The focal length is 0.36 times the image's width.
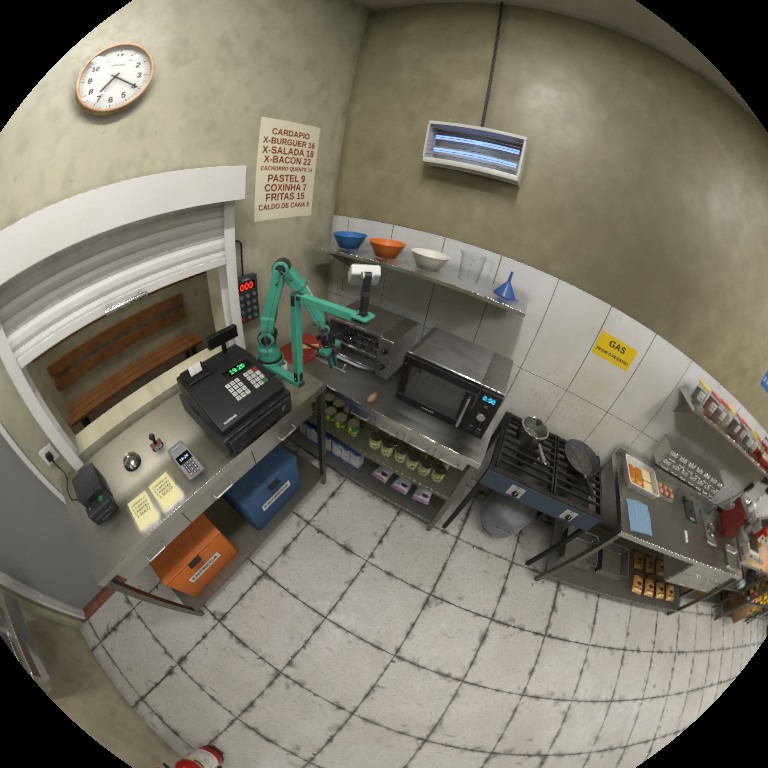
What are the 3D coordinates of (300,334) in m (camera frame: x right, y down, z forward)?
(-0.328, -0.194, 1.041)

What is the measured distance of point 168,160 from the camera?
22.34 inches

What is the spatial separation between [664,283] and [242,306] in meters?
2.18

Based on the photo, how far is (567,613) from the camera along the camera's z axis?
3.923ft

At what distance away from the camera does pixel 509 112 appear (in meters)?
0.78

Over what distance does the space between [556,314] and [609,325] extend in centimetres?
31.0

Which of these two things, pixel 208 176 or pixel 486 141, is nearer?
pixel 208 176

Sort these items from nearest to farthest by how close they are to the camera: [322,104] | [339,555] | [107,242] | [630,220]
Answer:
[107,242], [630,220], [322,104], [339,555]

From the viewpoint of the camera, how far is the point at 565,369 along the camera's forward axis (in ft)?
4.38

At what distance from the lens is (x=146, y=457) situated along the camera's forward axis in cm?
81.2

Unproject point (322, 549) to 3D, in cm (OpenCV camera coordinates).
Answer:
(-39.8, 107.0, 153.8)

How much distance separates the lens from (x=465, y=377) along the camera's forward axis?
3.917 feet

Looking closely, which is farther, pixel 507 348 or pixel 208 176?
pixel 507 348

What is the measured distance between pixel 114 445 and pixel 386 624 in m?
1.72

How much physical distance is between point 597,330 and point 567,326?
0.576 feet

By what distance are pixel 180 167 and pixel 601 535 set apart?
3.51m

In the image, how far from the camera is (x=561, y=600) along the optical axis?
4.226 feet

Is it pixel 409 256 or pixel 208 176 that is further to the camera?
pixel 409 256

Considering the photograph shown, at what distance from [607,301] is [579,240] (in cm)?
34.0

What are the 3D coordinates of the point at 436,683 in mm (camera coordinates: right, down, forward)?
(303, 1728, 895)

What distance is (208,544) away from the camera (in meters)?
1.00

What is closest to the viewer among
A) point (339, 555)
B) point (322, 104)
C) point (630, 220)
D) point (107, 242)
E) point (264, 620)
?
point (107, 242)

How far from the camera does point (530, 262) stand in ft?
3.85
